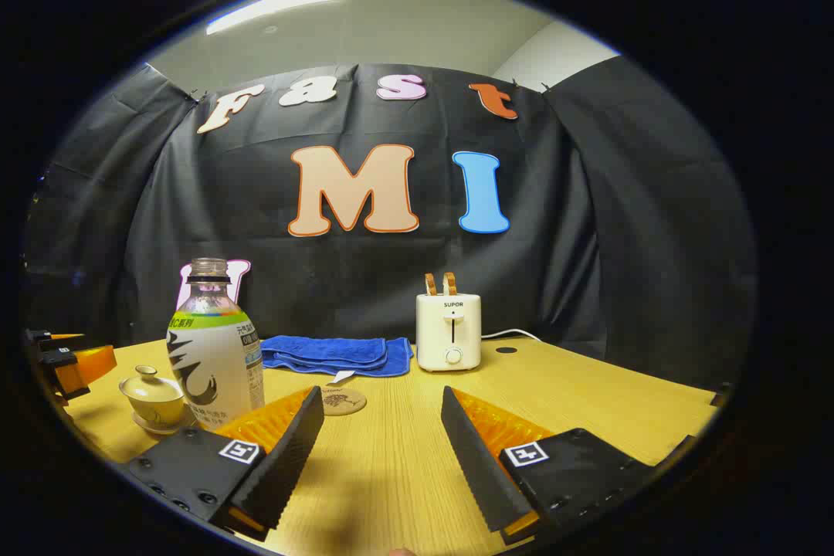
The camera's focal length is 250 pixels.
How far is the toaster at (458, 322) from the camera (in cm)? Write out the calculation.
True span: about 12.7 cm
Edges: (416, 322), (481, 322)
Apparent span = 481 - 416 = 65 px
Depth = focal length * true span / apparent span = 250 * 12.7 / 65 = 48.8 cm
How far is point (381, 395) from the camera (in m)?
0.376
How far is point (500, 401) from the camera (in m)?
0.312
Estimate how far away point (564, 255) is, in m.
0.691
